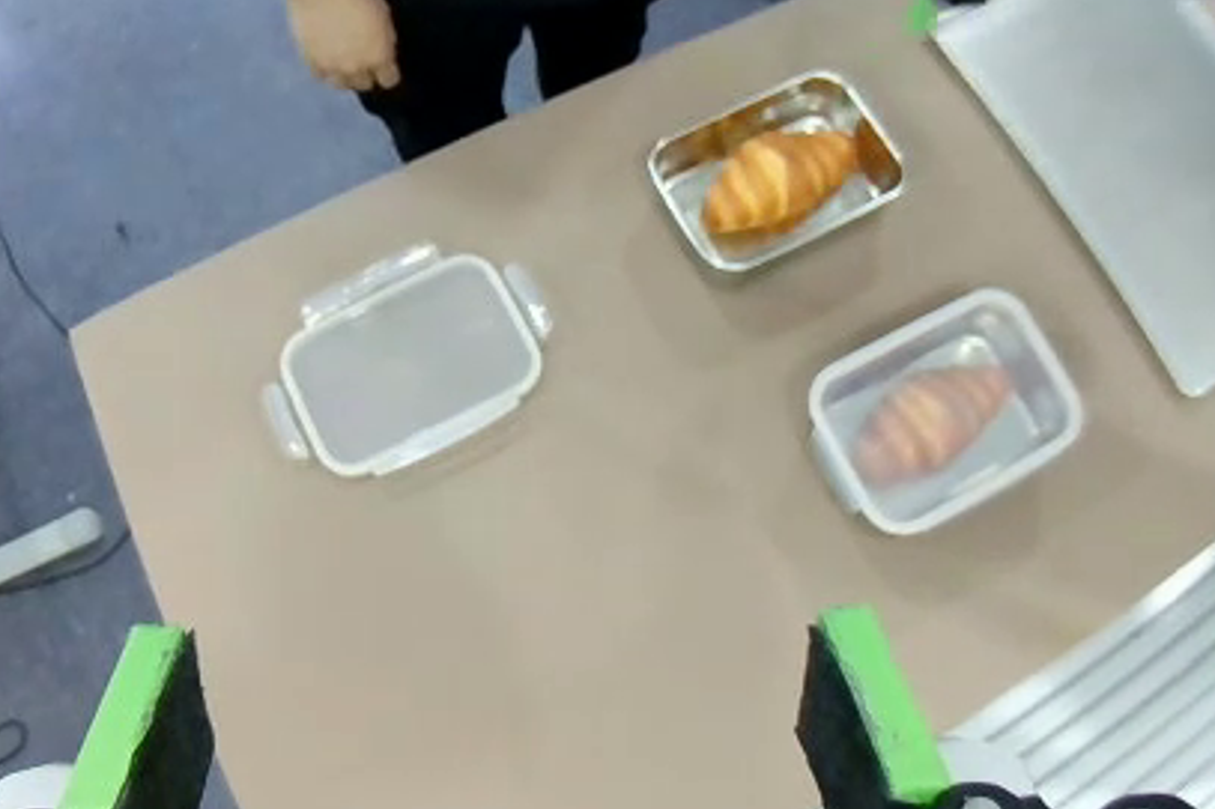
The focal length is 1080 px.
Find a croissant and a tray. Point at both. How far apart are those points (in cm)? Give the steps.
Croissant: at (935, 416), depth ≈ 74.8 cm
Tray: at (816, 102), depth ≈ 86.2 cm
Gap across the image ≈ 26.0 cm
Depth gap = 86.2 - 74.8 = 11.4 cm
Total distance = √(gap across the image² + depth gap²) = √(26.0² + 11.4²) = 28.4 cm
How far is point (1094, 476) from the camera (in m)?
0.759
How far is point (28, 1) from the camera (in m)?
2.174
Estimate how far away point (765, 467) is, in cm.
78.6
